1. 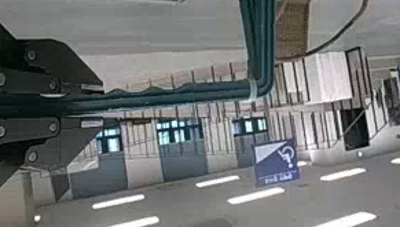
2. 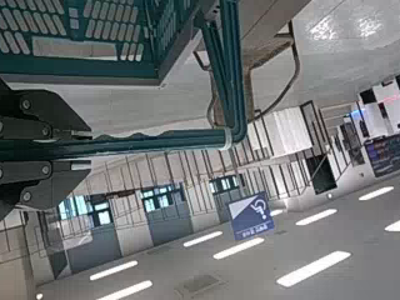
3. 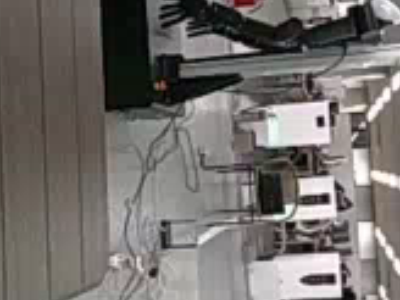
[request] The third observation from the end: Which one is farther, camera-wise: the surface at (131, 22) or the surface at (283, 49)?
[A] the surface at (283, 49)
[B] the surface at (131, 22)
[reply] B
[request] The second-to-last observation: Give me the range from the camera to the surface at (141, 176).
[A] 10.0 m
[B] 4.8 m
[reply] B
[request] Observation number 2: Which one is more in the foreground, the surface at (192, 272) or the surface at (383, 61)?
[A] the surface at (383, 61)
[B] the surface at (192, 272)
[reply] A
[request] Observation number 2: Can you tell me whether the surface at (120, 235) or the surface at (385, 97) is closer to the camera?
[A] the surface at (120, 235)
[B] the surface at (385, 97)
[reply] B
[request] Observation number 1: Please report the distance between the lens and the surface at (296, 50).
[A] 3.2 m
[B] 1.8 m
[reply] B
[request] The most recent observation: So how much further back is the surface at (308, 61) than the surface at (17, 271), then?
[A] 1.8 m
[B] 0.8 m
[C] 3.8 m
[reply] A
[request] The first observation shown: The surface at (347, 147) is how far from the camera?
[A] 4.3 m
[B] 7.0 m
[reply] B
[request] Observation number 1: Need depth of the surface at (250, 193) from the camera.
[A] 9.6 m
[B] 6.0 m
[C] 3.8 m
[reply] B
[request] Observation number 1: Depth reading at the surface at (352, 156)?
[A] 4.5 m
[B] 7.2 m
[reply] B
